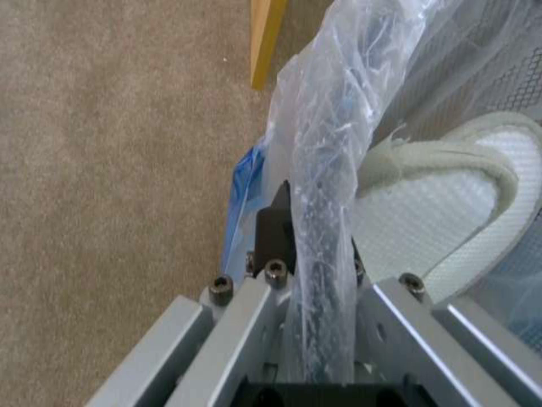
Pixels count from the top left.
Which of the surface at (106, 285) or the surface at (92, 31) is the shorter distance from the camera?
The surface at (106, 285), it seems.
How far is the surface at (92, 31) from the surface at (183, 173), in millimetres?
Looks like 276 millimetres.
Of the surface at (183, 173) and the surface at (307, 284), which lies nearer to the camera?
The surface at (307, 284), it seems.
Please tell me the depth of the surface at (32, 183) as seen from the camera. (Unit: millimetres)
Depth: 389 millimetres.
Range to the surface at (175, 330), in millimetres?
Its depth is about 79 millimetres.
Report the depth value at the surface at (90, 253). (Unit: millimetres)
Estimated at 379 millimetres.
need distance the surface at (175, 330) to the surface at (106, 285)
(Unit: millimetres)
About 356 millimetres.
